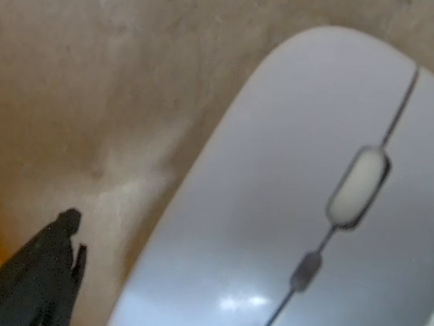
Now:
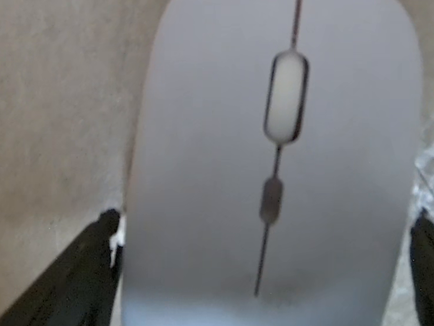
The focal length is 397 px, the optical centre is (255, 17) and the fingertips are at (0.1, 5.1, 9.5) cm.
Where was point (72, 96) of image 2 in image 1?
[156, 160]
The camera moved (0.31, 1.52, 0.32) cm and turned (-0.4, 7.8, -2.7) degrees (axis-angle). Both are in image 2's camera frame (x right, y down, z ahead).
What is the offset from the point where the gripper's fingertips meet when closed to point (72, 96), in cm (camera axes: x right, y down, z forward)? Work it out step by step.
Match in image 1: (156, 160)
Lens distortion: small, but non-square pixels can throw off triangulation
Depth by eye ~ 9.9 cm
Right of the camera ~ -4.6 cm
Down from the camera ~ 1.8 cm
Offset = (right, down, depth) - fingertips = (-4.6, 1.8, 9.9) - (0.1, 5.1, 9.5) = (-4.7, -3.3, 0.4) cm
If I closed now, would that point be between the fingertips? no
